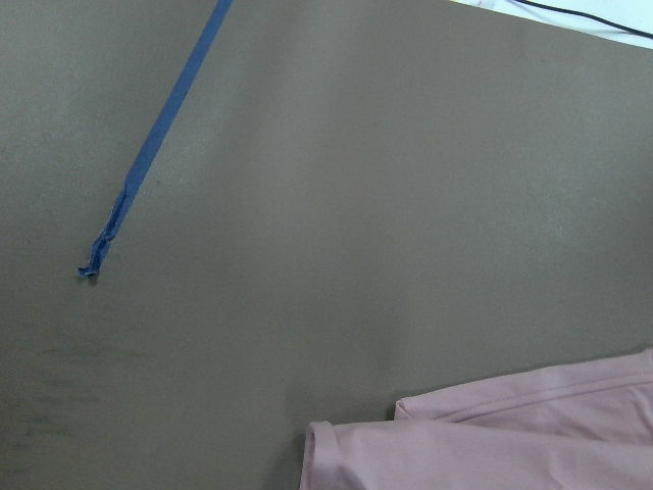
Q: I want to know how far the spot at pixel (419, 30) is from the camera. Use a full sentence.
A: The distance from the camera to the spot at pixel (419, 30) is 12.6 inches.
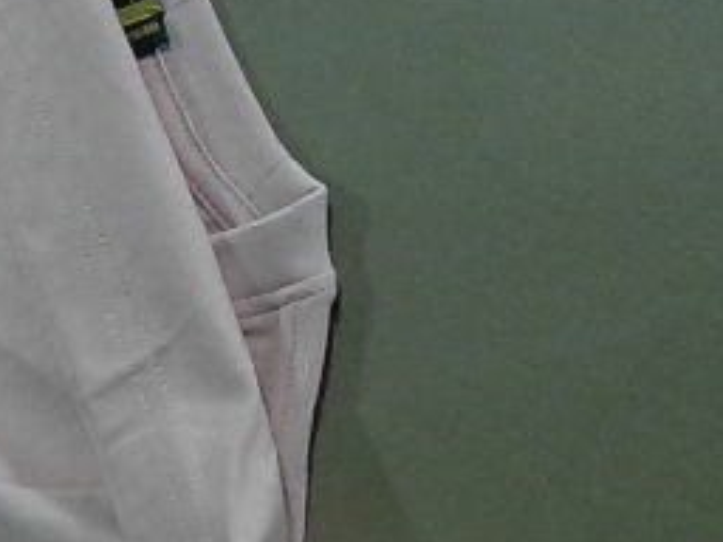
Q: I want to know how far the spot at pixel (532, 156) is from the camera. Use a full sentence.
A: The distance from the camera to the spot at pixel (532, 156) is 11.3 inches.
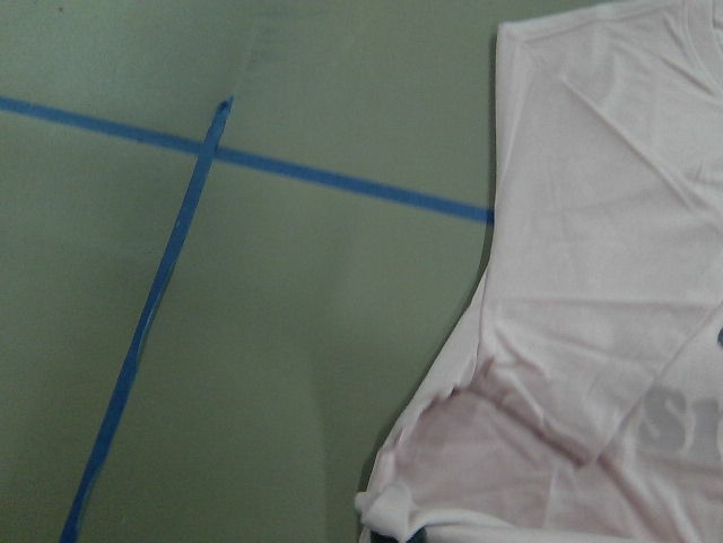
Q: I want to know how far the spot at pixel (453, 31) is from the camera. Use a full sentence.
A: The distance from the camera to the spot at pixel (453, 31) is 14.6 inches.
